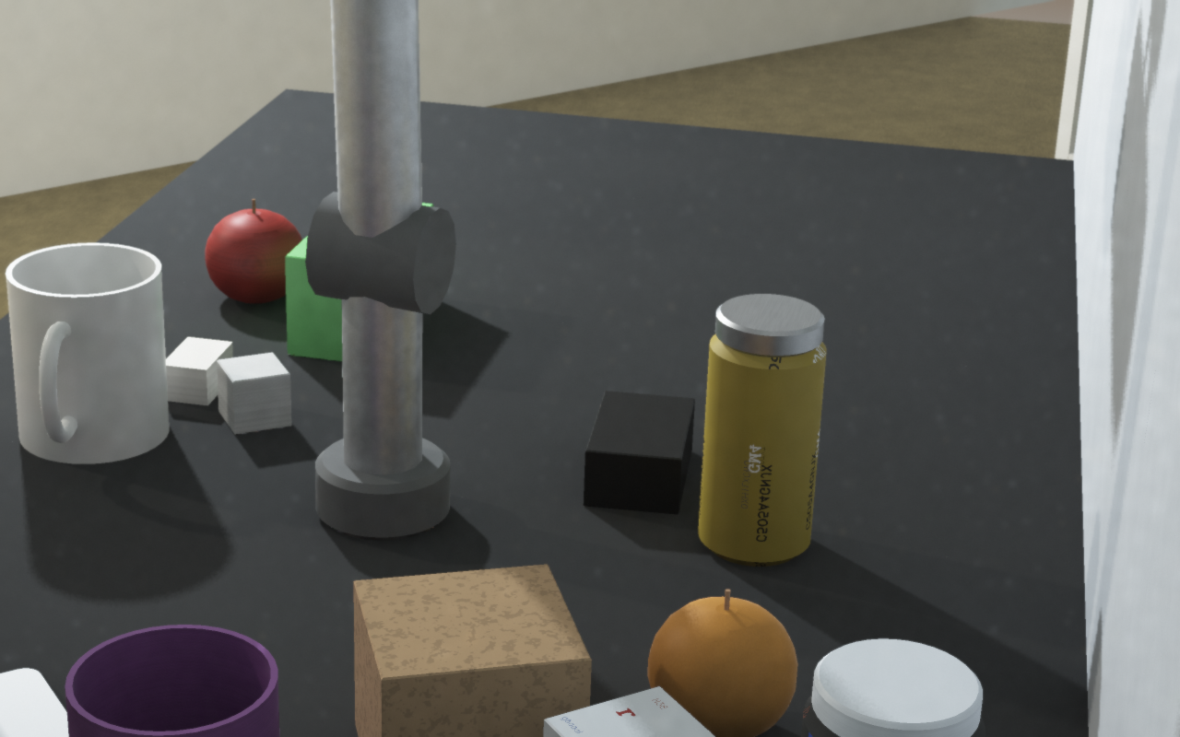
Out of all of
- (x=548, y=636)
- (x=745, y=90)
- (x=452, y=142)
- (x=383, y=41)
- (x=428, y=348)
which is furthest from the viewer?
(x=745, y=90)

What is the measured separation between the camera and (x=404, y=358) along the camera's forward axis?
1167mm

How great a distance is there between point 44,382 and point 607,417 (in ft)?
1.069

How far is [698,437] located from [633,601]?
0.214 m

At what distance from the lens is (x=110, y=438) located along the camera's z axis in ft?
4.154

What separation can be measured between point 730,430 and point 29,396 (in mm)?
424

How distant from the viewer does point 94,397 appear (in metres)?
1.253

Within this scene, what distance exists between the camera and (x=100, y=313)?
4.050 ft

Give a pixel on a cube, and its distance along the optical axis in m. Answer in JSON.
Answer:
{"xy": [253, 393], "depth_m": 1.306}

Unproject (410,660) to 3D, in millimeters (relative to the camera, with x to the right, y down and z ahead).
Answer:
(-78, 127, 925)

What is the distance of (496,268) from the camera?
159.4cm

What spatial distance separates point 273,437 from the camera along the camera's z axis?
4.304ft

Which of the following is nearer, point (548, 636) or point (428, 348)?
point (548, 636)

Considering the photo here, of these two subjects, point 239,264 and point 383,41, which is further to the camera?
point 239,264

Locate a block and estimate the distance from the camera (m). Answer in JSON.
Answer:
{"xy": [195, 370], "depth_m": 1.343}

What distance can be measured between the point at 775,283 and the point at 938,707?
76.2 cm

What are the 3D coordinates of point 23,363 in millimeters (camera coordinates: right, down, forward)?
(-335, -3, 1257)

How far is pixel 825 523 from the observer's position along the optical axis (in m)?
1.230

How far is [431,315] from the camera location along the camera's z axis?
150.4 cm
